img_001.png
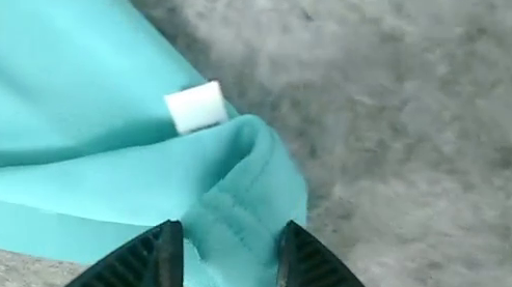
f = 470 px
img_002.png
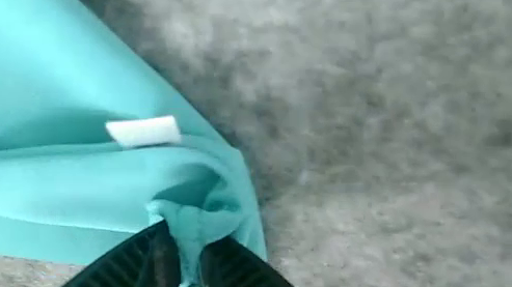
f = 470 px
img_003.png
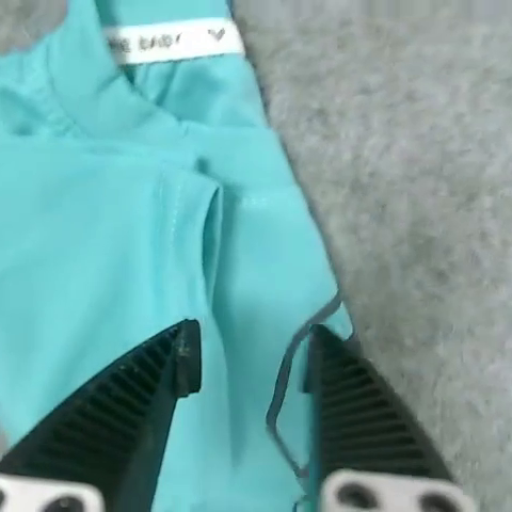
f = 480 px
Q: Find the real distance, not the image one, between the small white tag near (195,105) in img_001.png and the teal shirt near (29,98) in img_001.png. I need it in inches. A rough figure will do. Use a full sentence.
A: The Euclidean distance from the small white tag near (195,105) in img_001.png to the teal shirt near (29,98) in img_001.png measures 2 in.
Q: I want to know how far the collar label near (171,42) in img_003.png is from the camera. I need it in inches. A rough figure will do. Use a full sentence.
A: The distance from the camera to the collar label near (171,42) in img_003.png is 6 in.
